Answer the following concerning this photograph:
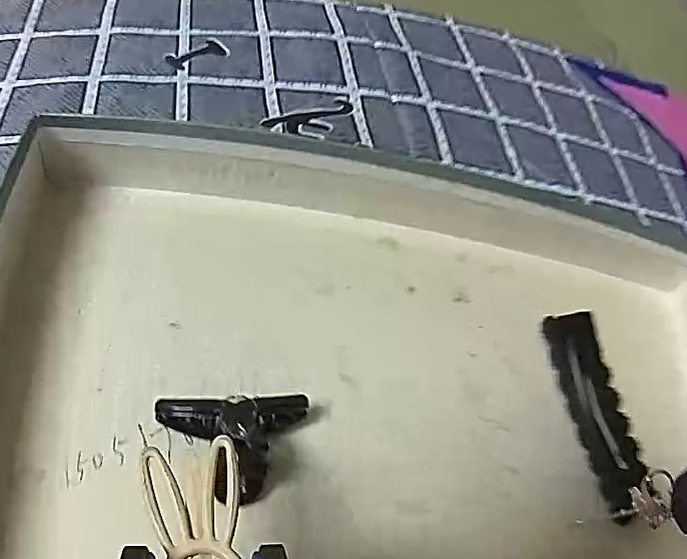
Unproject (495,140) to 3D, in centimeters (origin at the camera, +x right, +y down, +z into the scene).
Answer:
(7.7, -7.0, 29.8)

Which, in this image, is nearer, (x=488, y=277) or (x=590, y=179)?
(x=488, y=277)

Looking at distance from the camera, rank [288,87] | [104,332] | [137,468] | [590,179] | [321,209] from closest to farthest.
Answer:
[137,468] < [104,332] < [321,209] < [288,87] < [590,179]

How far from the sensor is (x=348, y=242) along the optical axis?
230 mm

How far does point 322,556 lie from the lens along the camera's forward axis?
0.537ft

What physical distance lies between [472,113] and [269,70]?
0.102m

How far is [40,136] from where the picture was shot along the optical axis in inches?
7.34

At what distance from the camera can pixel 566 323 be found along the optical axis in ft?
0.748

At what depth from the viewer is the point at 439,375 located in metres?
0.209

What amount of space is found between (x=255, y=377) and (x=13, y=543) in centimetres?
8.9

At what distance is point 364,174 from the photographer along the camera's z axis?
0.726ft

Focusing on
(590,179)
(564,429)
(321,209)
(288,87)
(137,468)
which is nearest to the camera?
(137,468)

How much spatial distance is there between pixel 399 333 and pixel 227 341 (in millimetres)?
60

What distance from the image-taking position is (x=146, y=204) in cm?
21.5

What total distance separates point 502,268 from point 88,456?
17.2 centimetres

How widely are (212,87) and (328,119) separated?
53mm

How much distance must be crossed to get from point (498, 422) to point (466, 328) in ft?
0.120

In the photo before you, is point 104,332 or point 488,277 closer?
point 104,332

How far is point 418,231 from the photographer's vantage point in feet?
0.800

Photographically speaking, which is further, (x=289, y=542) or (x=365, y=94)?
(x=365, y=94)

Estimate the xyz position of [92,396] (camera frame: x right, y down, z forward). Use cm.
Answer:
(-7.4, 3.4, 17.0)

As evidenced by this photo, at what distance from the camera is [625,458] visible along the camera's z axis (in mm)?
209

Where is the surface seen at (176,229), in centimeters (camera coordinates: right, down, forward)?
(-5.8, -1.8, 21.3)
